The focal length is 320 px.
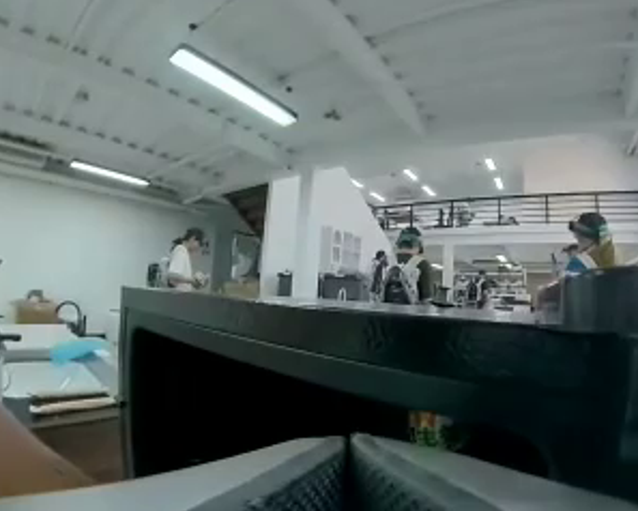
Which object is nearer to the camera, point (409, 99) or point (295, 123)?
point (409, 99)

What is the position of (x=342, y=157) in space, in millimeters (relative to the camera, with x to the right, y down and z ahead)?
(266, -1143, 3711)

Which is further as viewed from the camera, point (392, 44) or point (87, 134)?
point (87, 134)

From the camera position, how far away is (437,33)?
2030mm

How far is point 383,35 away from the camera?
2.115m

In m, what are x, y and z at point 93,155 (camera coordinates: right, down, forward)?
(-2.930, -1.302, 3.749)

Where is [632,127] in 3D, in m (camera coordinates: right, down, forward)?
(2.967, -1.283, 2.209)

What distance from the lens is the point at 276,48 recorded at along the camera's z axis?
7.500 ft

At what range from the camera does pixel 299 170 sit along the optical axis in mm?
3908

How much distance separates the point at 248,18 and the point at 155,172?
2965 mm

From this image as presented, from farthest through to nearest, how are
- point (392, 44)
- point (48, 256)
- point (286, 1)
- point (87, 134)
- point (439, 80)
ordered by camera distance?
point (48, 256)
point (87, 134)
point (439, 80)
point (392, 44)
point (286, 1)

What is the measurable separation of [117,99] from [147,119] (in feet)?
1.276

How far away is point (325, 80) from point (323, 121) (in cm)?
63.1

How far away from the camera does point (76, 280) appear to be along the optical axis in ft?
14.363

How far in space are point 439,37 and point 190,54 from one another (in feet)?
5.915

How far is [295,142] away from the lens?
3.672m

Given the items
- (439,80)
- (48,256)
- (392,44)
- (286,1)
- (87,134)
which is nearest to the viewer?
(286,1)

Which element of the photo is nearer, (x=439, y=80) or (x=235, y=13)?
(x=235, y=13)

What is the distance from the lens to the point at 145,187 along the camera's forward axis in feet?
15.468

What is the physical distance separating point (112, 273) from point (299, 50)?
4.269 m

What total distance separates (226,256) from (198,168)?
4.693 ft

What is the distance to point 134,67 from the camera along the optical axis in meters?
2.381

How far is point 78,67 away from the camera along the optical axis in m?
2.272
